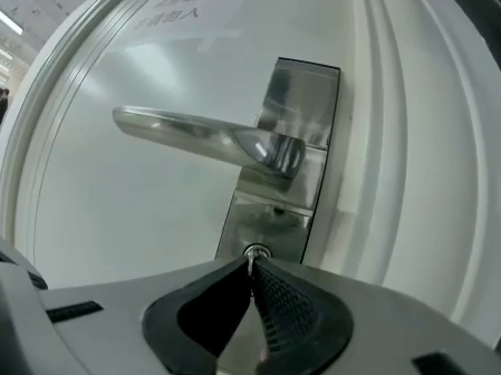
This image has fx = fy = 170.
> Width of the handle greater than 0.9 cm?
yes
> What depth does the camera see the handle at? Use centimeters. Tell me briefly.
8.1 cm or so.
